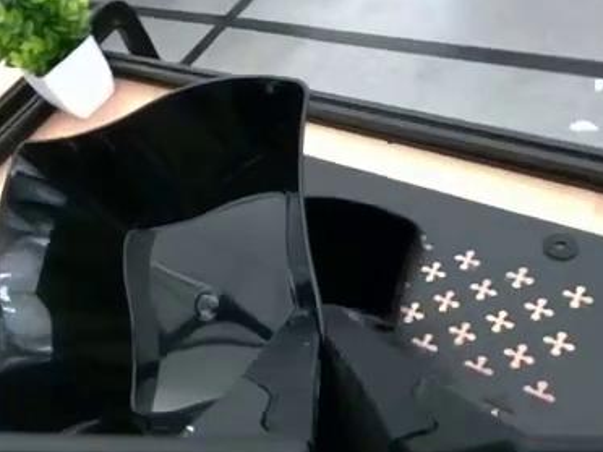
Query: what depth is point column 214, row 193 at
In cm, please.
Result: 14.8 cm
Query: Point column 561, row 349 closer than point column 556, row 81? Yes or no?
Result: Yes
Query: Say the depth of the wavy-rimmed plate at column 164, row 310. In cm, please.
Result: 13.9 cm
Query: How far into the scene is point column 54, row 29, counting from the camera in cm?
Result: 46.3 cm
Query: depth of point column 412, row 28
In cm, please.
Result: 182.9 cm
